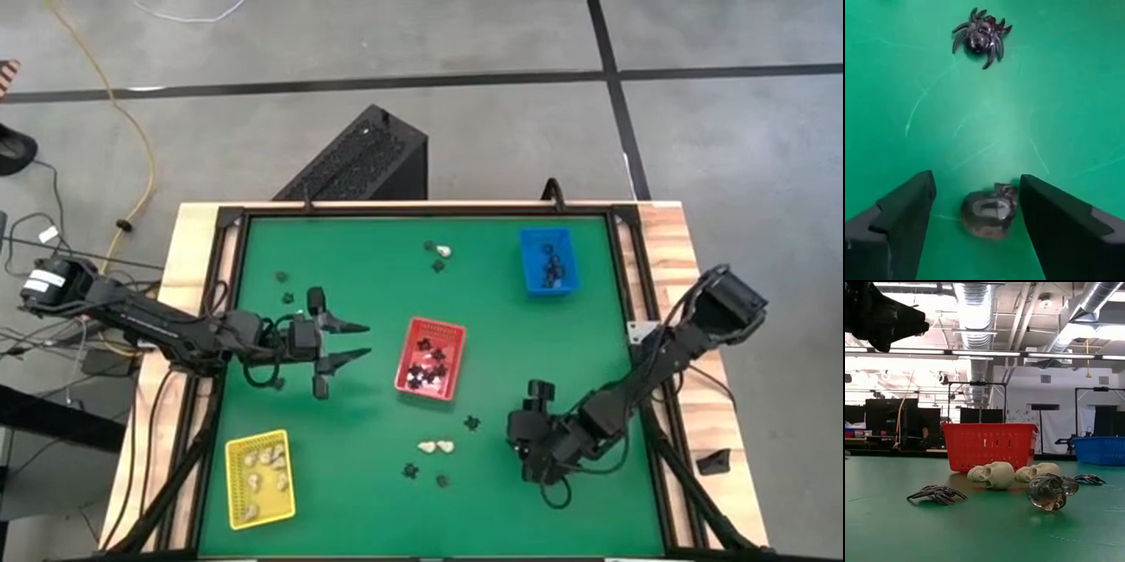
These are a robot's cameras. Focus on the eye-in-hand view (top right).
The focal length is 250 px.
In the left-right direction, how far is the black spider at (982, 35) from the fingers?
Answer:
Roughly 3 mm right for the black spider at (982, 35).
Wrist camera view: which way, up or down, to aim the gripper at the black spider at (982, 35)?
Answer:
The answer is up.
